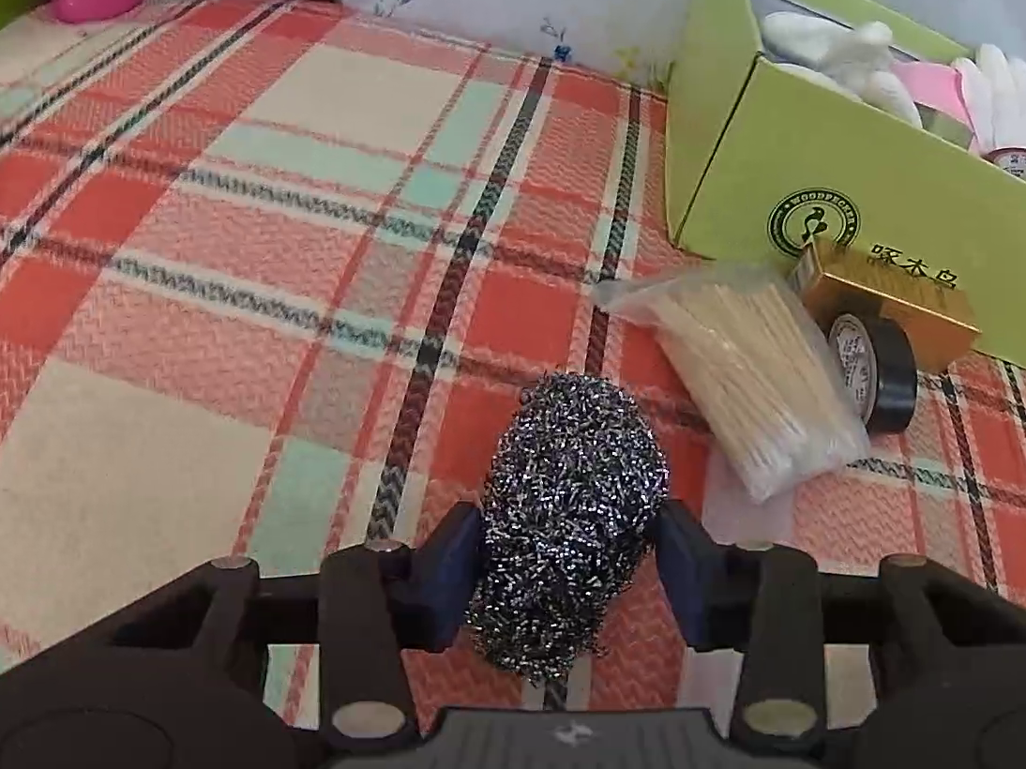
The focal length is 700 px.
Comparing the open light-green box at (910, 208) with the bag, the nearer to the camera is the bag.
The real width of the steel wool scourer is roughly 3.6cm.
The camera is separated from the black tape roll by 21.9cm.
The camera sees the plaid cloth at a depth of 20.0cm.
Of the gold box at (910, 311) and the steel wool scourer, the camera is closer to the steel wool scourer.
